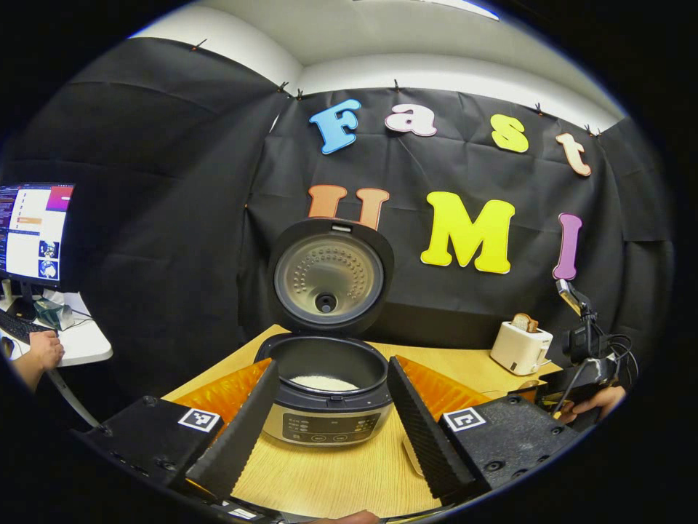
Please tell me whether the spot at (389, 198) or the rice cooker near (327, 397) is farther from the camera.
The spot at (389, 198)

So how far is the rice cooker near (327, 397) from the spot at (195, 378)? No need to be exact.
34 centimetres

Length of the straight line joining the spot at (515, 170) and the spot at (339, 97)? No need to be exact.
89 centimetres

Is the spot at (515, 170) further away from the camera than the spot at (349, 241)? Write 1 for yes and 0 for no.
1

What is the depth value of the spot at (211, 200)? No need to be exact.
76 centimetres

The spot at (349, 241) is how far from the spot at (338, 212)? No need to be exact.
51 centimetres

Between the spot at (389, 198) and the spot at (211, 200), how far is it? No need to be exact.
67 centimetres

